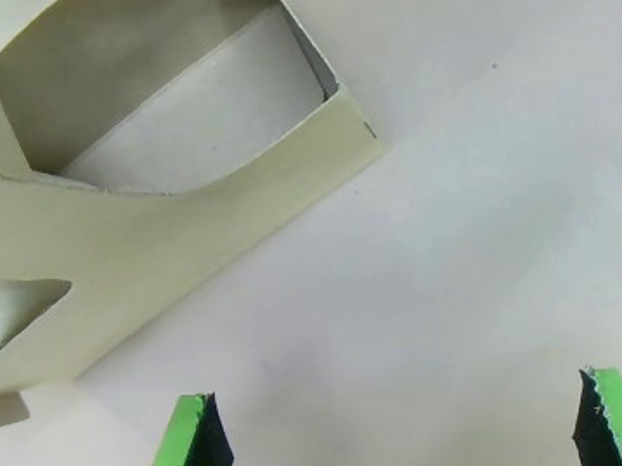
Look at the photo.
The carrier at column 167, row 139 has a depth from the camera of 0.27 meters.
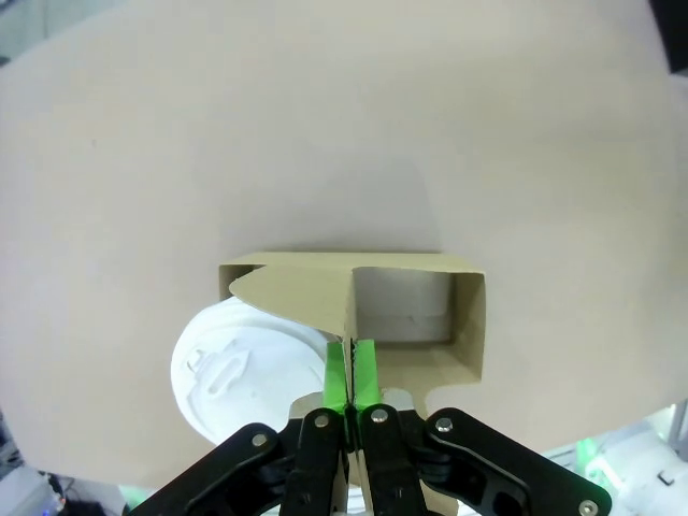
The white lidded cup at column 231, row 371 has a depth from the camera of 0.17 meters.
